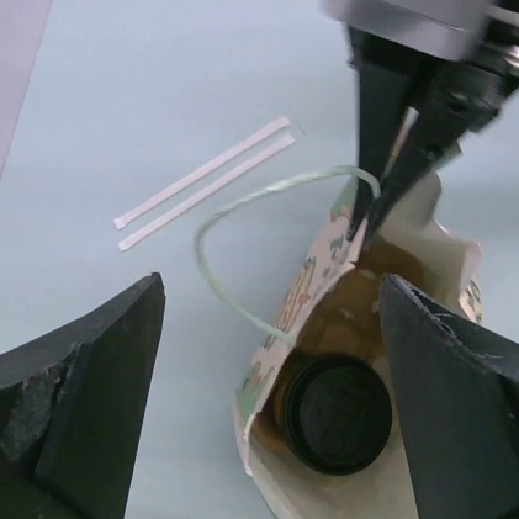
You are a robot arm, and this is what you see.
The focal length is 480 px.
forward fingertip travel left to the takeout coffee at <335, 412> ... 3.5 cm
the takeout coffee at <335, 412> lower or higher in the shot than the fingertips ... lower
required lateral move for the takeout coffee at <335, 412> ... right
